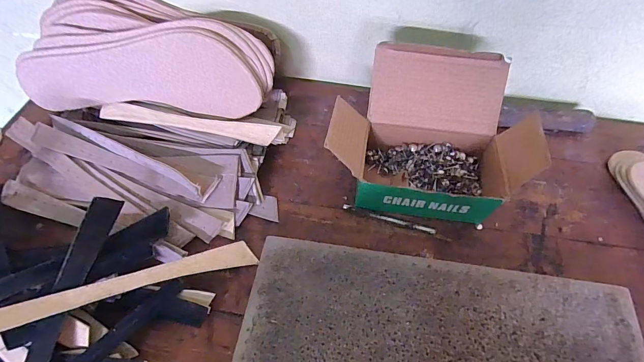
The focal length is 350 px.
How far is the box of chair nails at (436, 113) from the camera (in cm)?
31.9
